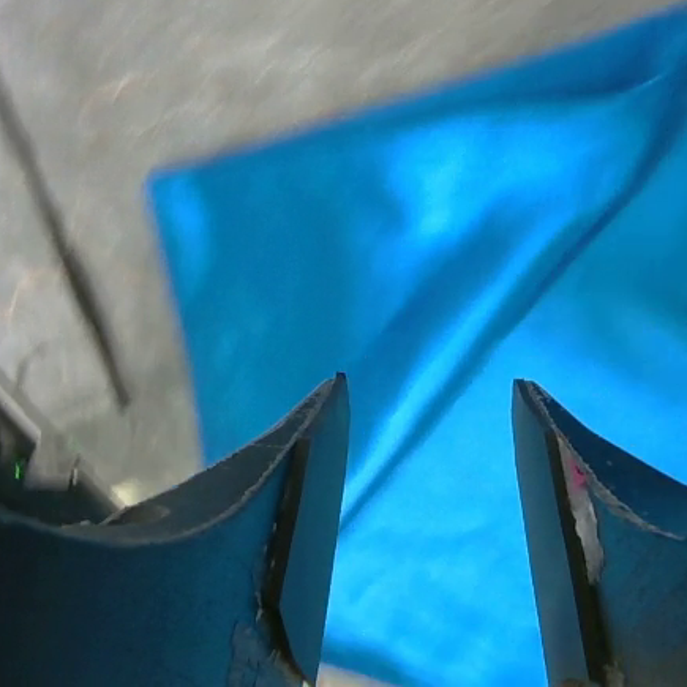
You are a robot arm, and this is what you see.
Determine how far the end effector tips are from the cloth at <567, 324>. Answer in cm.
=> Distance is 5.6cm.
